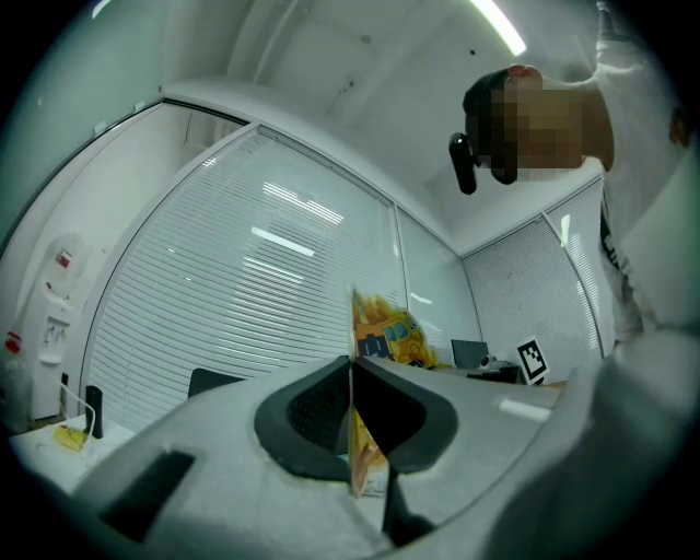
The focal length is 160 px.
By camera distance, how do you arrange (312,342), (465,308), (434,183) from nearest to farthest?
(312,342) → (465,308) → (434,183)

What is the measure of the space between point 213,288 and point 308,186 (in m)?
0.740

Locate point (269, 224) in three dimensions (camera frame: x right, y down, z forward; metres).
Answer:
(-0.335, -0.216, 0.639)

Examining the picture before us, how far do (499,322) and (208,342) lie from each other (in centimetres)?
220.9

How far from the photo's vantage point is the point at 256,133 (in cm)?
81.1

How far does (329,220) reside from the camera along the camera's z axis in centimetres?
85.9

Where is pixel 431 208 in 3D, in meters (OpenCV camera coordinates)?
(1.126, -0.929, 2.033)

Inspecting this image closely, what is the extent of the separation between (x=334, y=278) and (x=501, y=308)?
181.0 cm

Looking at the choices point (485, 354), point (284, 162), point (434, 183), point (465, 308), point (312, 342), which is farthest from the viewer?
point (434, 183)

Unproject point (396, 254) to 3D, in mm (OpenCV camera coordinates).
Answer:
(320, -148, 1087)

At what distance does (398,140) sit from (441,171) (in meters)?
0.882

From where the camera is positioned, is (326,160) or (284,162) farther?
(326,160)

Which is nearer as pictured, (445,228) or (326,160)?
(326,160)

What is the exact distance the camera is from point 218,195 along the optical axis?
1.764ft

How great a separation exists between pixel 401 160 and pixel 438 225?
118.2 centimetres

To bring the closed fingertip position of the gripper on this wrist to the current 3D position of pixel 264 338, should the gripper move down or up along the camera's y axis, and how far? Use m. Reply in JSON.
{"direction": "down", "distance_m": 0.145}

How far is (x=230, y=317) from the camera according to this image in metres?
0.435

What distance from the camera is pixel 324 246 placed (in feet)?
2.501

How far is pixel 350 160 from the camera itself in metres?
1.264

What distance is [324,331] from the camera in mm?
596

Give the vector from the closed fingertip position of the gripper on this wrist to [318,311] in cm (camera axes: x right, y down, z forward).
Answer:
(-12.5, 8.2, 50.8)

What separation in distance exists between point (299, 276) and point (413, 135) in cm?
251.9

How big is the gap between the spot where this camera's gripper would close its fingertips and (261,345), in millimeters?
478

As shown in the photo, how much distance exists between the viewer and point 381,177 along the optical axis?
1458 millimetres

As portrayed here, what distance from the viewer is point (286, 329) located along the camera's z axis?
0.524 metres

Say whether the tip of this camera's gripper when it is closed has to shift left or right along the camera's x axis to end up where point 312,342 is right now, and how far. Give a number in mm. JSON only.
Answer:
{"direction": "left", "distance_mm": 139}

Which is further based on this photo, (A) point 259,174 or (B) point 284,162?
(B) point 284,162
